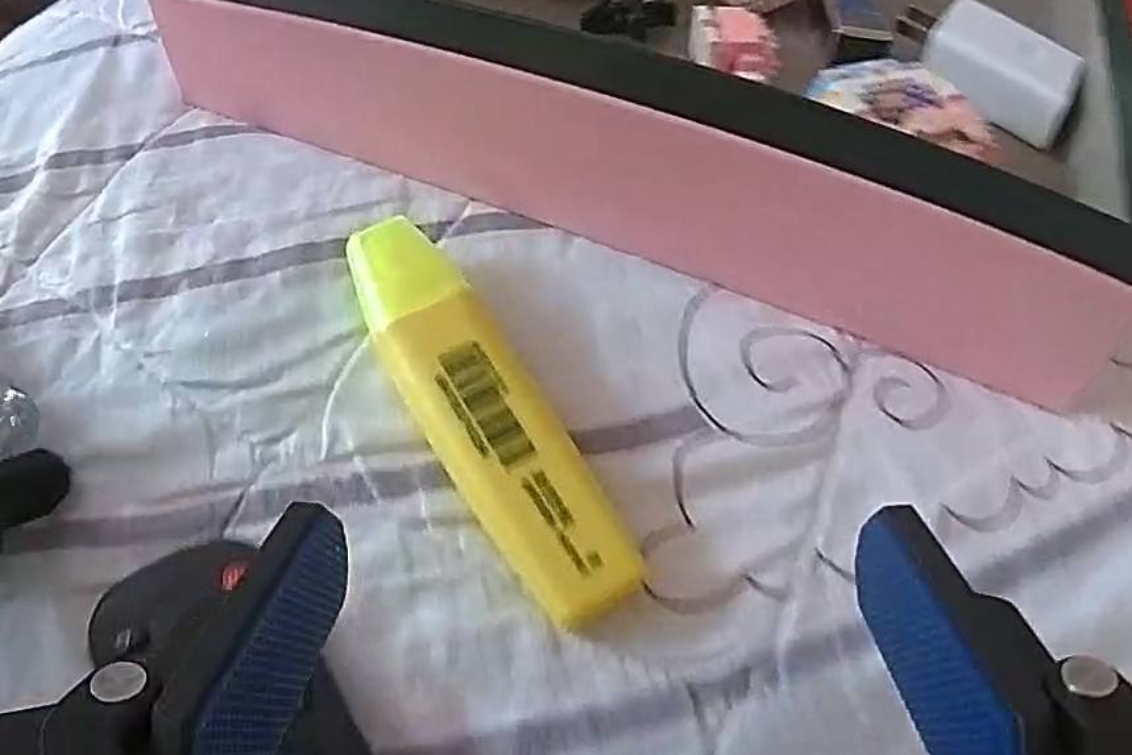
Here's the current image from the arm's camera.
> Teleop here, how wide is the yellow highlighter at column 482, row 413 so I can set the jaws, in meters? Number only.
0.024
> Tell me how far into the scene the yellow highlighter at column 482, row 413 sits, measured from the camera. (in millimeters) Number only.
162
